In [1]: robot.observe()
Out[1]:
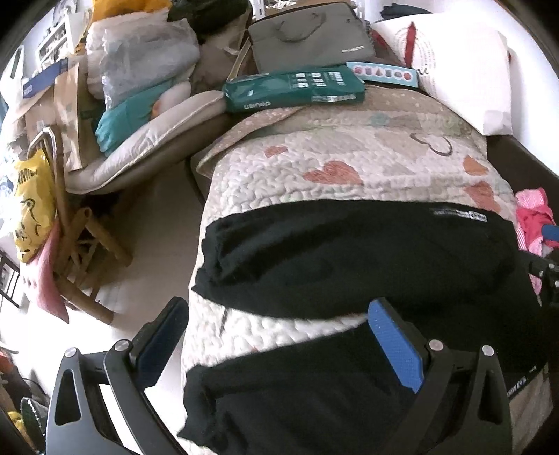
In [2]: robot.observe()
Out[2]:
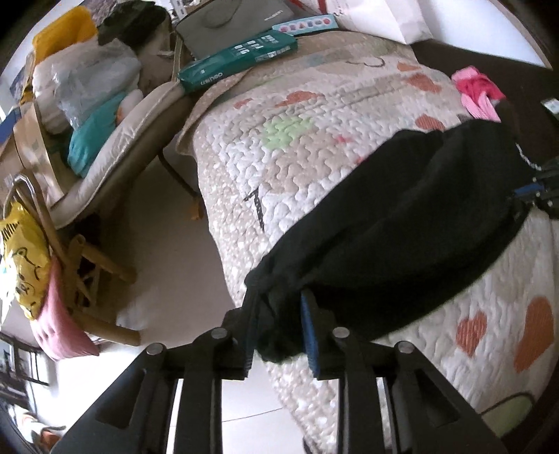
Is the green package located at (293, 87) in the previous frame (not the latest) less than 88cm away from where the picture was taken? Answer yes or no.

yes

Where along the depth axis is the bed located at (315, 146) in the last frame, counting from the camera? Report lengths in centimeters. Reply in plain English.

Around 28.1cm.

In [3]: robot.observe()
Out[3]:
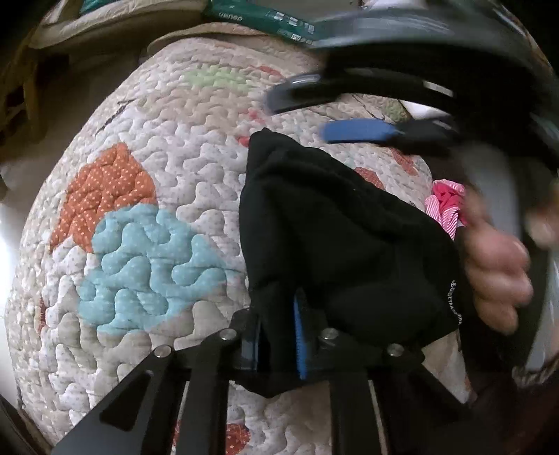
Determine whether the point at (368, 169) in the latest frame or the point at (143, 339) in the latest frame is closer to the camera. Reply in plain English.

The point at (143, 339) in the latest frame.

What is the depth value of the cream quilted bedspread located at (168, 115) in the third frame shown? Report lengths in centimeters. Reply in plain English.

About 16.3cm.

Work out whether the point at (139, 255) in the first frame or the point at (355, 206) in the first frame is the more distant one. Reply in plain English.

I'd go with the point at (139, 255) in the first frame.

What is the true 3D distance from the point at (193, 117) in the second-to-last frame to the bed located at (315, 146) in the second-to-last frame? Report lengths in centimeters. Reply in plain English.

Best guess: 32.8cm.

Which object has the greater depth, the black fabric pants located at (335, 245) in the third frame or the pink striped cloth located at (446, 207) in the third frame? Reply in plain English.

The pink striped cloth is farther.

